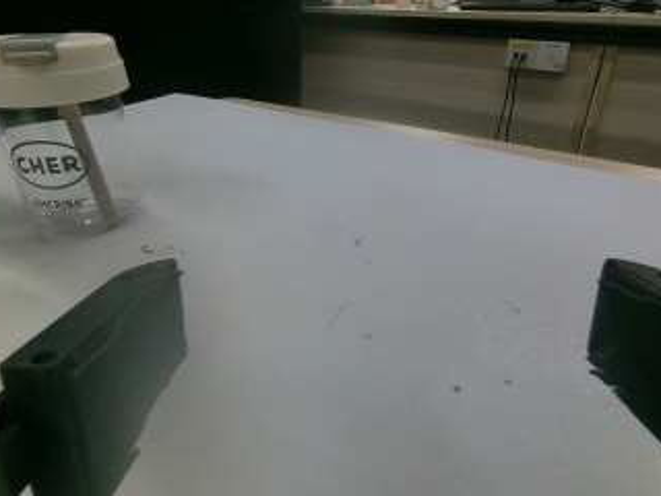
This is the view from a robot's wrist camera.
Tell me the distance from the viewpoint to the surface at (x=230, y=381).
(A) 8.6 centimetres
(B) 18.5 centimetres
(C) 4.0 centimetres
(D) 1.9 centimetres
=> B
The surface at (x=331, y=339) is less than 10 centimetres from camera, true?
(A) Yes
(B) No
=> B
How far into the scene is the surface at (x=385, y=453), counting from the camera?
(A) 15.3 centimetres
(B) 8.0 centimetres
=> A
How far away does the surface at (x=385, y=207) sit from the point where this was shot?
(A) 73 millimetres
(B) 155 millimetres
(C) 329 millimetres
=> C
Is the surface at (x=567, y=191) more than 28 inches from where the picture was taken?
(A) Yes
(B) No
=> B
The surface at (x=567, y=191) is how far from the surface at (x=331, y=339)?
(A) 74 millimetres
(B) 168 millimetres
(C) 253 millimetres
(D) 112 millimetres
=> C
